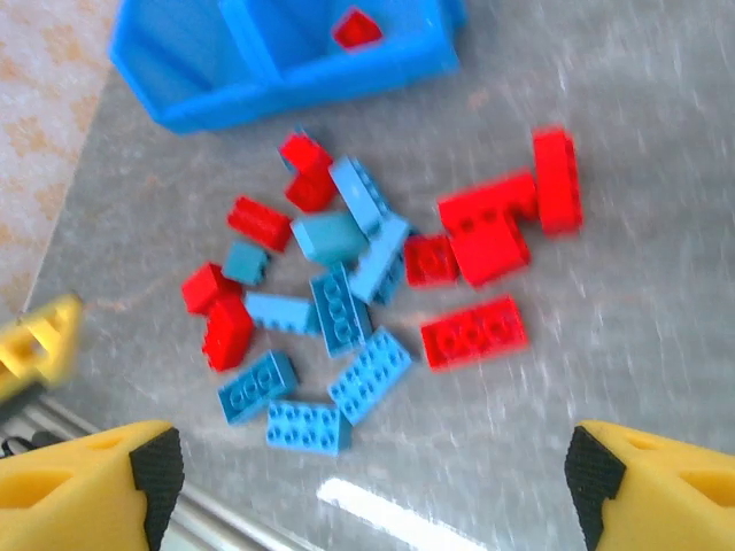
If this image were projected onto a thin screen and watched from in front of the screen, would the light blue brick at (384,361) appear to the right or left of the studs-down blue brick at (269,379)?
Right
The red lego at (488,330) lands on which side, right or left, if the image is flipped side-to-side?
Left
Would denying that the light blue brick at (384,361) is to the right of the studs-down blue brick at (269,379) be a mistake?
Yes
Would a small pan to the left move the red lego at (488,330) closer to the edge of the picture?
Yes
